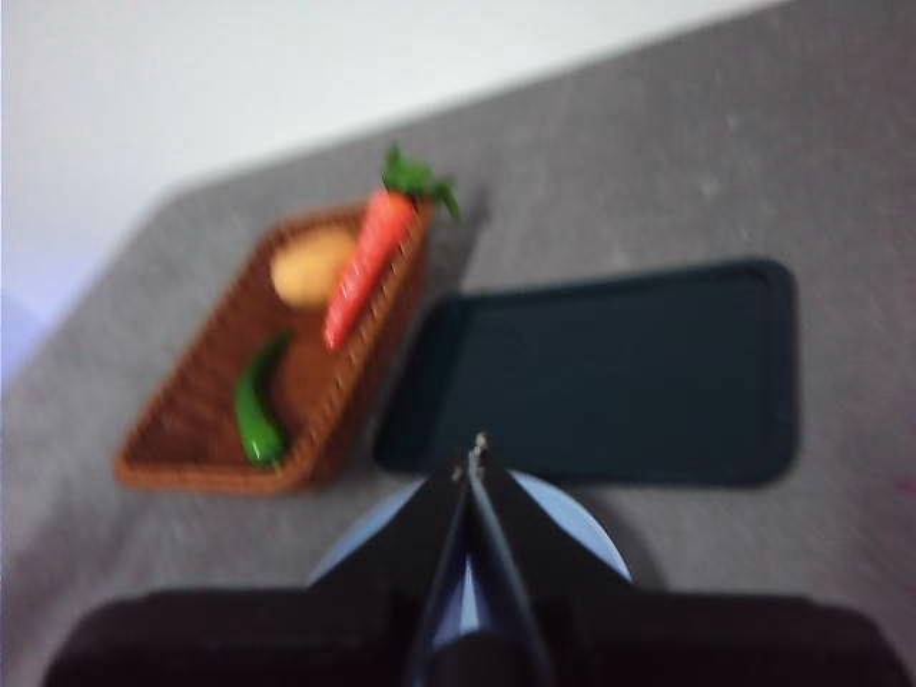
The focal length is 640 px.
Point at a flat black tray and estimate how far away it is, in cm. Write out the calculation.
Pixel: (608, 372)
Opposite edges: (401, 372), (797, 372)
Apparent size = 797 - 401 = 396 px
True size: about 26.7 cm
Depth = focal length * true size / apparent size = 640 * 26.7 / 396 = 43.2 cm
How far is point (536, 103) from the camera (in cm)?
67.5
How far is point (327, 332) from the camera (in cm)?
50.3
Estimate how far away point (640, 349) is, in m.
0.406
